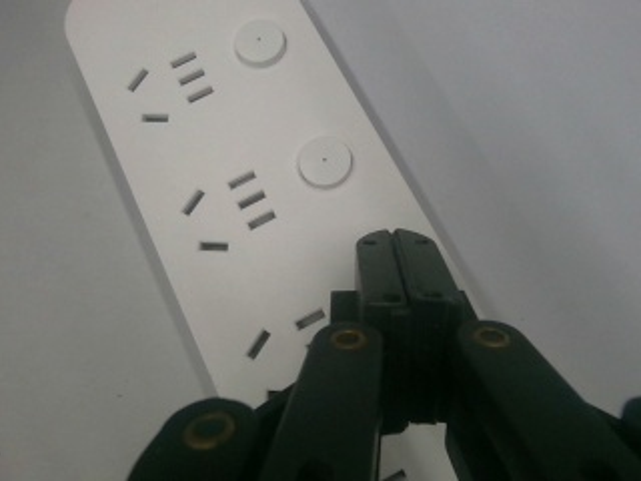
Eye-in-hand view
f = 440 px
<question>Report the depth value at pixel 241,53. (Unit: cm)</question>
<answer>Roughly 12.6cm</answer>
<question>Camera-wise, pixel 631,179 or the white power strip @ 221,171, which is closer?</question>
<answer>The white power strip @ 221,171</answer>
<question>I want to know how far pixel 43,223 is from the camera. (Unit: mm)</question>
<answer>Roughly 156mm</answer>
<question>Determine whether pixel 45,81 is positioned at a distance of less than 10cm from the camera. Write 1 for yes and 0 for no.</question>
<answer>0</answer>
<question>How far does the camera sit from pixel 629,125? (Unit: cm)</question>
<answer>Roughly 14.5cm</answer>
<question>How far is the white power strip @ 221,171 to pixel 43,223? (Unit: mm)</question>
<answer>Roughly 79mm</answer>
